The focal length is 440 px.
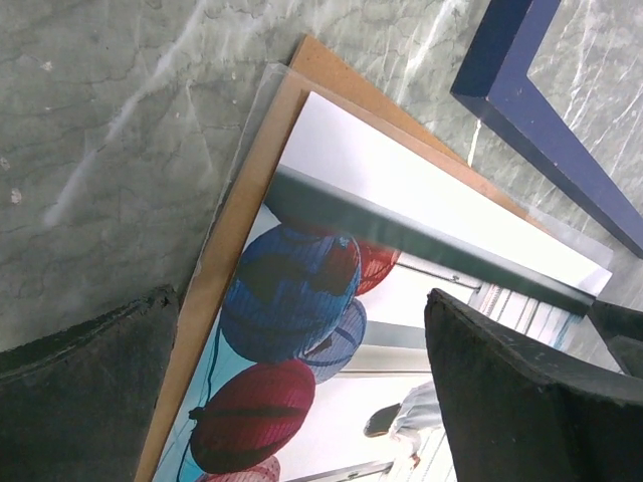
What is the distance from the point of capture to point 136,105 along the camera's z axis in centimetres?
12.0

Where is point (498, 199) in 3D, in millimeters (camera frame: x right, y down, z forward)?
(103, -24, 253)

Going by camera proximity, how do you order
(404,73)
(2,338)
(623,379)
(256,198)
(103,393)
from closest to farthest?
(623,379) < (103,393) < (2,338) < (256,198) < (404,73)

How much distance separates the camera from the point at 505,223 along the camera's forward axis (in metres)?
0.266

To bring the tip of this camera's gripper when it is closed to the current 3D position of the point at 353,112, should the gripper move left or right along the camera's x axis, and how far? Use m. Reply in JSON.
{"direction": "right", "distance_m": 0.020}

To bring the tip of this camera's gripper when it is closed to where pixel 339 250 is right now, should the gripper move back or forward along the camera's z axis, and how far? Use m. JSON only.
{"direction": "forward", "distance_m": 0.038}

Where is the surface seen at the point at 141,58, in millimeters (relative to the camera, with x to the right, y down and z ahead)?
(-49, -49, 116)

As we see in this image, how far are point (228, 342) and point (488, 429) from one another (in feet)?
0.348

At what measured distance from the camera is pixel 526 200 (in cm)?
27.9

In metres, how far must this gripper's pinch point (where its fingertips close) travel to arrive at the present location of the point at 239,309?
0.031

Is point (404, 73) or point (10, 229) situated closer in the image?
point (10, 229)

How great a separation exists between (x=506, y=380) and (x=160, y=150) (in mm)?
109

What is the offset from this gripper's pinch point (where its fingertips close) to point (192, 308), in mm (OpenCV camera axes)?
(-38, 6, 5)

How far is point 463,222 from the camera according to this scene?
237mm

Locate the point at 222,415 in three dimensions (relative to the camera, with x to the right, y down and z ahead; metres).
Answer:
(-0.042, 0.074, 0.182)

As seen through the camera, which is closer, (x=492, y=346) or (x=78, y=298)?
(x=492, y=346)

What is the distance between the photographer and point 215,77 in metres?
0.130

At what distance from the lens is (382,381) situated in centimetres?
24.9

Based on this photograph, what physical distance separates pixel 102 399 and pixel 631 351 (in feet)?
1.229

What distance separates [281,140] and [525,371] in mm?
106

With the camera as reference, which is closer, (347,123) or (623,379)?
(623,379)

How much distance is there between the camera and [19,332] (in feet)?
0.403

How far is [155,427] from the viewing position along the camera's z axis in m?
0.164

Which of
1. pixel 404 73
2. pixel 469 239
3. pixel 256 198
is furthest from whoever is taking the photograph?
pixel 469 239

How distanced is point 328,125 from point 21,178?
0.318 ft

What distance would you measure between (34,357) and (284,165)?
0.097 m

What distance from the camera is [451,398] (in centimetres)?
11.7
